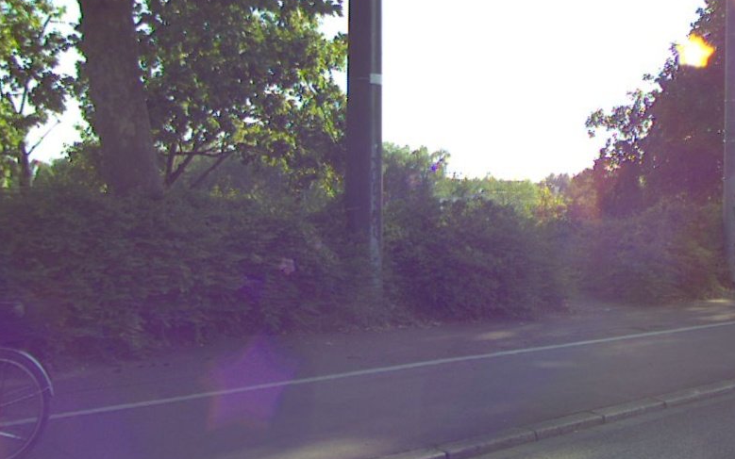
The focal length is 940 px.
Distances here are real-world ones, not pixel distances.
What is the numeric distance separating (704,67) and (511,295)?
1764 cm

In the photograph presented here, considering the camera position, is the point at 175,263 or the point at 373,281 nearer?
the point at 175,263

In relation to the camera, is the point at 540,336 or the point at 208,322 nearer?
the point at 208,322

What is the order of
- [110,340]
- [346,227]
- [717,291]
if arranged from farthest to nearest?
1. [717,291]
2. [346,227]
3. [110,340]

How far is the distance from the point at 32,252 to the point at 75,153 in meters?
1.34

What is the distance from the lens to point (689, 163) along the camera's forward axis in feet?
91.8

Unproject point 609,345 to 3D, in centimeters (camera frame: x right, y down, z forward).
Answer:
(253, 117, 988)

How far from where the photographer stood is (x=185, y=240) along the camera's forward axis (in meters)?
9.07

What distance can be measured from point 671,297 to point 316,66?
7638mm

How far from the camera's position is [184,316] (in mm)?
9184

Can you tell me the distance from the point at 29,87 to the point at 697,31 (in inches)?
770

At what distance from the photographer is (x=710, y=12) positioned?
91.0 ft

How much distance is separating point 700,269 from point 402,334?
7920mm

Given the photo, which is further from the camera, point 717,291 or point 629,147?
point 629,147

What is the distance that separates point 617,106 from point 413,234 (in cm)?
1693

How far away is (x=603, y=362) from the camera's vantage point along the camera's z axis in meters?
8.80

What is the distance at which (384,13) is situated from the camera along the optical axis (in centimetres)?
1145

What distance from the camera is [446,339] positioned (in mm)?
9928

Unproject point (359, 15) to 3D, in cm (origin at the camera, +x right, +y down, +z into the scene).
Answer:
(-10, -248, 1125)

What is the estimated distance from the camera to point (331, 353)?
8791 mm

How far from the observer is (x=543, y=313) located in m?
12.5

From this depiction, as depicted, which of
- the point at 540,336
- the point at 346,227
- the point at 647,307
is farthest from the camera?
the point at 647,307

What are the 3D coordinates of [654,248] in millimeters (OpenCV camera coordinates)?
(4625, 294, 15250)
